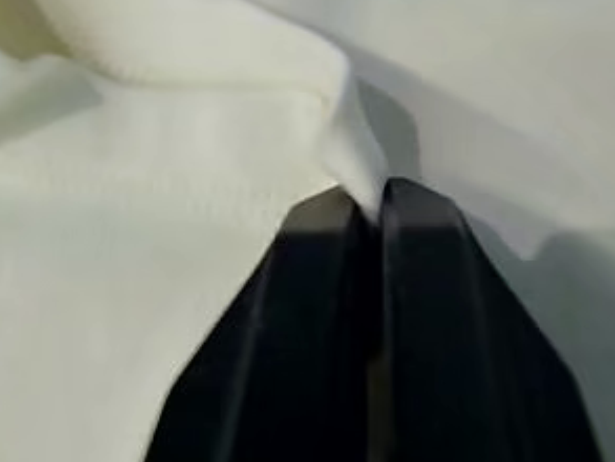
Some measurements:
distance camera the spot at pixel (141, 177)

about 11.1 cm

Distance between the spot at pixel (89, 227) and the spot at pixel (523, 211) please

about 7.0 cm

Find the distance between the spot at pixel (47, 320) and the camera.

about 10.5 cm

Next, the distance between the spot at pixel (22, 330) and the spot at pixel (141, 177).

about 2.9 cm

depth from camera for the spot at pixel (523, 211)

about 9.7 cm

